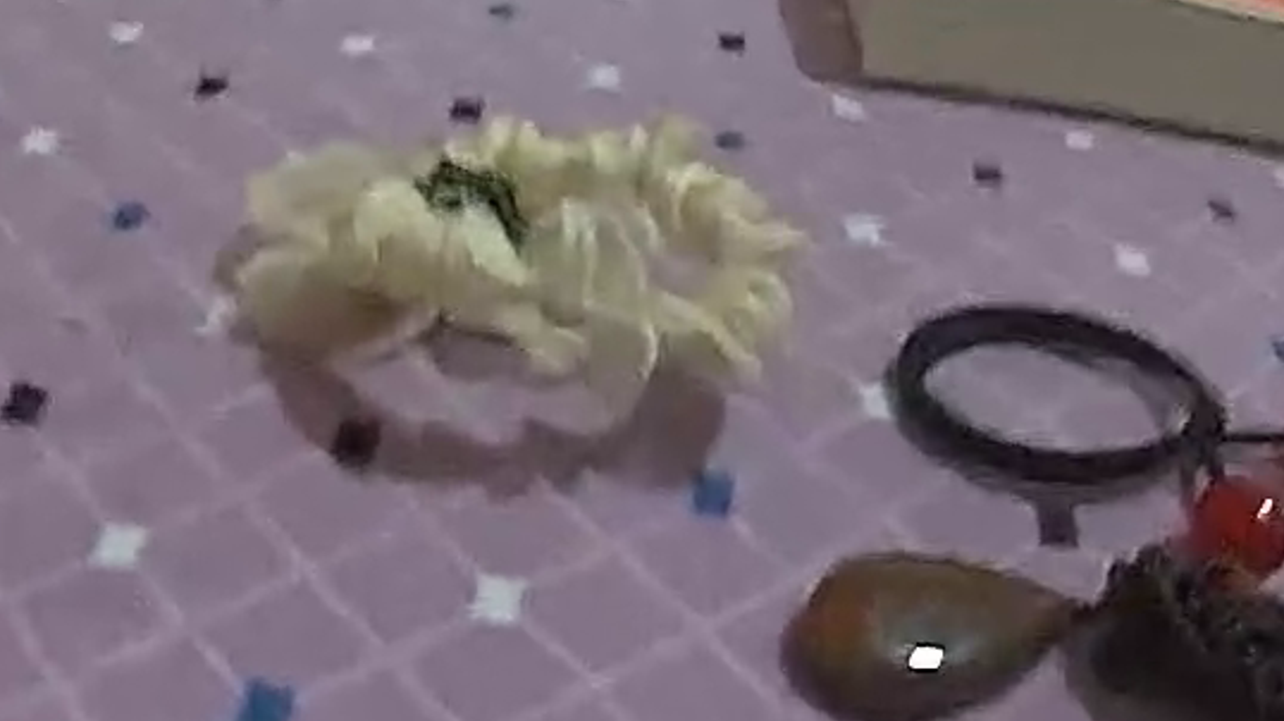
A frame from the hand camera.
Q1. For the shortest reach from an image edge to the brown teardrop pendant, should the arm enter from the left or right edge?
A1. right

Q2. If you crop this photo from the top edge downward, is the white scrunchie the last of the two to be cut away, compared with the brown teardrop pendant?
A2. no

Q3. If pixel rows were numbered from the bottom of the photo upward, which of the white scrunchie or the brown teardrop pendant would sit on a higher-numbered row?
A3. the white scrunchie

Q4. If the white scrunchie were nudged slightly to the left in the image, would the gap between it and the brown teardrop pendant in the photo shrink?
A4. no

